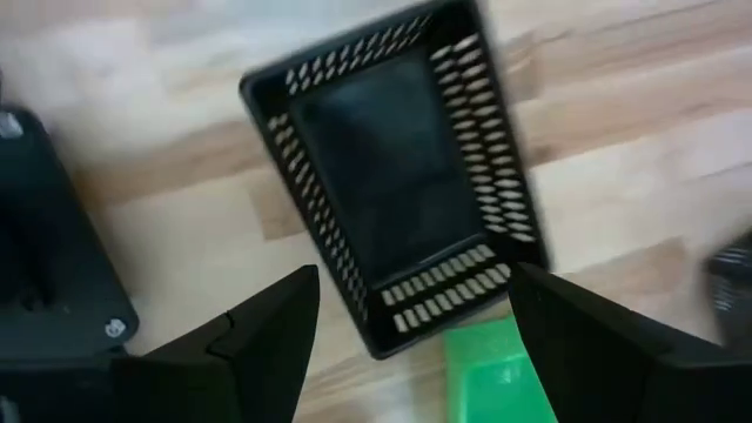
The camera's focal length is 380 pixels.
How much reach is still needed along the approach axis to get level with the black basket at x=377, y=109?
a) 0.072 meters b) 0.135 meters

b) 0.135 meters

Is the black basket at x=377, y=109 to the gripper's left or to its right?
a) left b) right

a) left

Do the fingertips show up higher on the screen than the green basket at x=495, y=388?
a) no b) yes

b) yes

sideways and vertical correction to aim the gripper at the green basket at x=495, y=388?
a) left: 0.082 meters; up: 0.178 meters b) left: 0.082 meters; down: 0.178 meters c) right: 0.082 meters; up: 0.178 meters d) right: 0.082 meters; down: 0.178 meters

d) right: 0.082 meters; down: 0.178 meters

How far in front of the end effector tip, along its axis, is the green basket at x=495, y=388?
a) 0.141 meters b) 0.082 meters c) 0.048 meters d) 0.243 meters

a) 0.141 meters

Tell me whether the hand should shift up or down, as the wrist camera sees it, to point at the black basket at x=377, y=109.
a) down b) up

b) up

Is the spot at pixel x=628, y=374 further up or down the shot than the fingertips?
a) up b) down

b) down

